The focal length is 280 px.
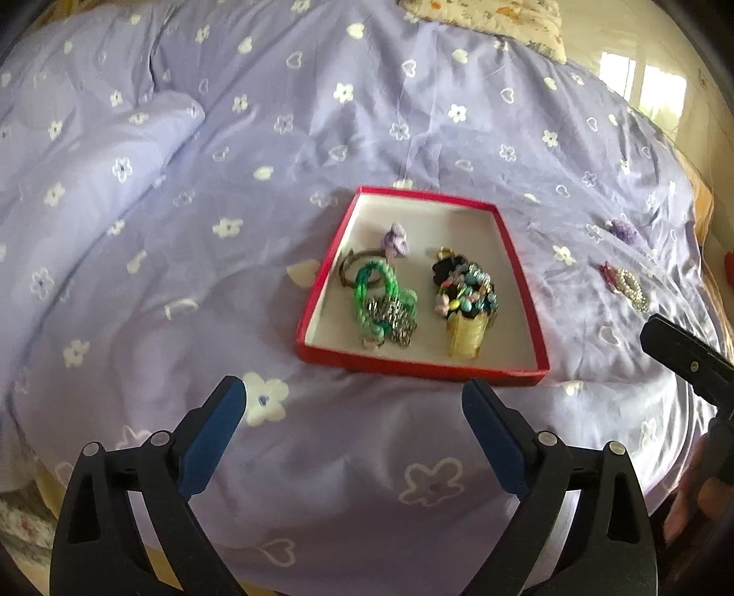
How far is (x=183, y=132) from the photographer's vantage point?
1.501ft

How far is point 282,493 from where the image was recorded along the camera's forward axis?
0.477ft

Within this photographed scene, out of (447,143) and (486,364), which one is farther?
(447,143)

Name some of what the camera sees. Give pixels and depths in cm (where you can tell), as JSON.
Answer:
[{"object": "green bracelet", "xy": [381, 294]}, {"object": "lilac bedspread", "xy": [285, 138], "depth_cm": 48.9}, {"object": "red tray", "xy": [321, 294], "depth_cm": 27.0}, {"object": "small lilac bow", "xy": [397, 241], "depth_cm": 32.2}, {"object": "rhinestone clip", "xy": [633, 287]}]

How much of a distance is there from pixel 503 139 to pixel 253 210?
0.540 meters

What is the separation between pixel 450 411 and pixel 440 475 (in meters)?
0.046

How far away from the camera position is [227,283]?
0.284 metres

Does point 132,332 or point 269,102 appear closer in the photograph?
point 132,332

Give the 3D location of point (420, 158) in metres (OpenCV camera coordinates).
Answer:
(0.128, -0.274, 0.482)

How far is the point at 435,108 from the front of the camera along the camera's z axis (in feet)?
1.532

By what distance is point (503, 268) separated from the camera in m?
0.309

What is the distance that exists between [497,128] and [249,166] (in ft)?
1.742

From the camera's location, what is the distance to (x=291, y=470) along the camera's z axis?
0.155 meters

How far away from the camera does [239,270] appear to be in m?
0.299

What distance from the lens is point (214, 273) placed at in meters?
0.293

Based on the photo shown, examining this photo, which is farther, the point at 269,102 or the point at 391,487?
the point at 269,102

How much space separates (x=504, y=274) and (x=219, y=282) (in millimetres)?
327

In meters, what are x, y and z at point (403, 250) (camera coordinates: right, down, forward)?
(0.058, -0.061, 0.325)
